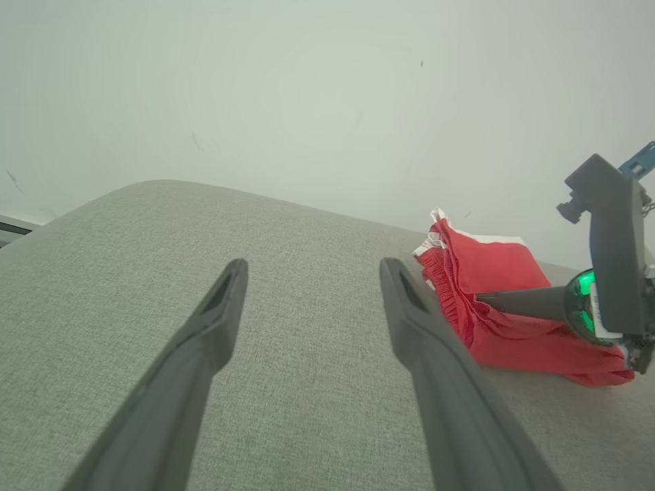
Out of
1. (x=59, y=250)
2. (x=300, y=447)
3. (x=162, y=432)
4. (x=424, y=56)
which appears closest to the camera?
(x=162, y=432)

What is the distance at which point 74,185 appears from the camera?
0.754 meters

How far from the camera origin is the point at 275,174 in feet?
2.296

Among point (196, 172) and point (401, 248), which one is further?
point (196, 172)

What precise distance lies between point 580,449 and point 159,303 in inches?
13.52

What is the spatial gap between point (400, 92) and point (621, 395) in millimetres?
547

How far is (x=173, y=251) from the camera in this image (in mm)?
334

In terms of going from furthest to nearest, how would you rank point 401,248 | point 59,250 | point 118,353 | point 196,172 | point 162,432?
point 196,172, point 401,248, point 59,250, point 118,353, point 162,432

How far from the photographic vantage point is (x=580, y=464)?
22.4cm

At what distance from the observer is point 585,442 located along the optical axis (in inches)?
9.38

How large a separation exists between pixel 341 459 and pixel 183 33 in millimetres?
726

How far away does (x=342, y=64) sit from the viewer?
0.607 m

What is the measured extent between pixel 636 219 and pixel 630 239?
1.3cm

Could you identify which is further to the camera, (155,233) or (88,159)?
(88,159)

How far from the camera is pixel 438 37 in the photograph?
1.901 ft

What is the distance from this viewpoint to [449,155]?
2.151ft

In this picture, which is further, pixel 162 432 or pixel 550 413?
pixel 550 413

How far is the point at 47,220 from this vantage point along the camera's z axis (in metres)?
0.797

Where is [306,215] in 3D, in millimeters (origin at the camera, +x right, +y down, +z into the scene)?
(-31, -45, 480)

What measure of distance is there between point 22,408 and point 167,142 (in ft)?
2.050

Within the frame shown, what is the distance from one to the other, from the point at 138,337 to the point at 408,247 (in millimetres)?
336

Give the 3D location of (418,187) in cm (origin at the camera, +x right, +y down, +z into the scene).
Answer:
(18.6, -11.8, 68.7)

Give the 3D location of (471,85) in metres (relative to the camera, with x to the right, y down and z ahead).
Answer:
(0.258, -0.287, 0.605)
